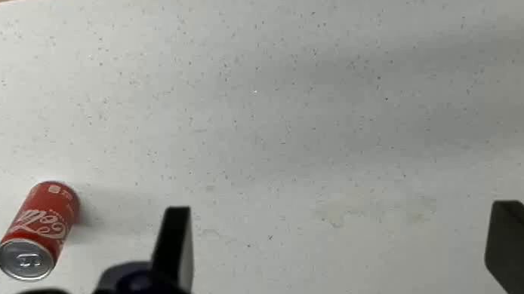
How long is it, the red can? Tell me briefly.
110 mm.
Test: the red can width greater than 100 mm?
No
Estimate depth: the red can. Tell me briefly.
About 525 mm.
